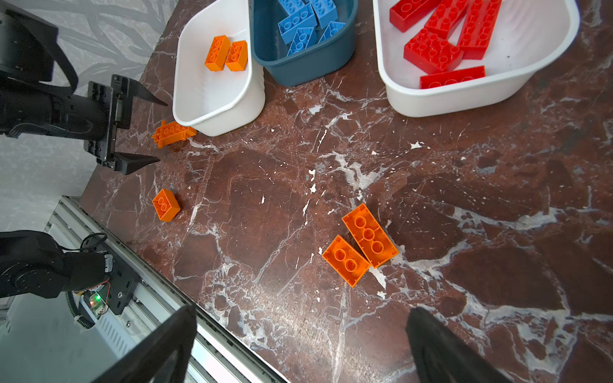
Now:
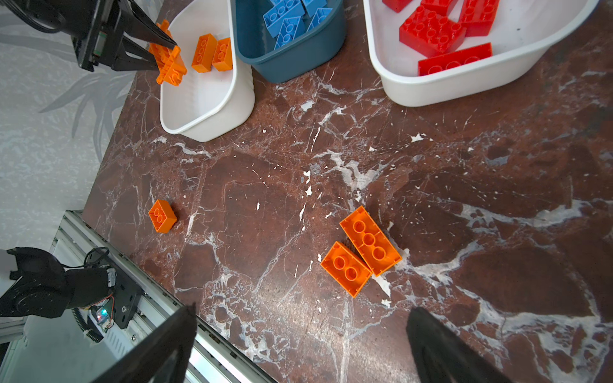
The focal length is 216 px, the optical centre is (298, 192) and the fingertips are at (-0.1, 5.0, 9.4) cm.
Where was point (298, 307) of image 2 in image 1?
[297, 297]
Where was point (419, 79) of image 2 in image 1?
[420, 91]
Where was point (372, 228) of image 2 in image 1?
[372, 224]
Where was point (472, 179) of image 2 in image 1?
[463, 185]
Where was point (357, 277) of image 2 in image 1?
[356, 269]
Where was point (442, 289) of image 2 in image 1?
[433, 282]
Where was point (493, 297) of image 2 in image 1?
[478, 291]
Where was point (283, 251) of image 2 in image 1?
[285, 244]
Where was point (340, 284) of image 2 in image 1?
[340, 274]
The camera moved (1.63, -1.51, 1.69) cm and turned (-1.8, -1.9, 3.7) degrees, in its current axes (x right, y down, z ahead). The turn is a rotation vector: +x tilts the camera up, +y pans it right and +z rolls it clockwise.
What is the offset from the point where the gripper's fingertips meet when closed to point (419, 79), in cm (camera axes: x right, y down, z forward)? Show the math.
Match in image 1: (420, 91)
Lens distortion: small
Corrected for the turn = (420, 91) rotated by (1.8, 1.9, -3.7) degrees = (424, 72)
Parallax in y = 72 - 79 = -7 px, too small to triangulate
Depth ≈ 19.7 cm
Right of the camera ≈ 11.0 cm
Down from the camera ≈ -9.7 cm
Offset = (right, down, depth) - fingertips = (11.0, -9.7, 19.7) - (-0.1, 5.0, 9.4) = (11.1, -14.7, 10.3) cm
Would closing now pinch that exact spot? no
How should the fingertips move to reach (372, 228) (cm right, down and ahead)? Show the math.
Match in image 1: (372, 224)
Lens distortion: small
Corrected for the turn = (372, 224) rotated by (1.8, 1.9, -3.7) degrees = (382, 212)
Parallax in y = 212 - 228 = -16 px
Pixels from centre = 212 - 192 = 20 px
Depth = (focal length · move down - pixels from centre · move ahead) / parallax = (216 · (-1.51) - 20 · 1.69) / (-16) = (-326.16 - 33.8) / (-16) = -359.96 / (-16) = 22.5 cm
Right of the camera ≈ 7.7 cm
Down from the camera ≈ 3.4 cm
Offset = (right, down, depth) - fingertips = (7.7, 3.4, 22.5) - (-0.1, 5.0, 9.4) = (7.8, -1.6, 13.1) cm
Would closing now pinch that exact spot? no
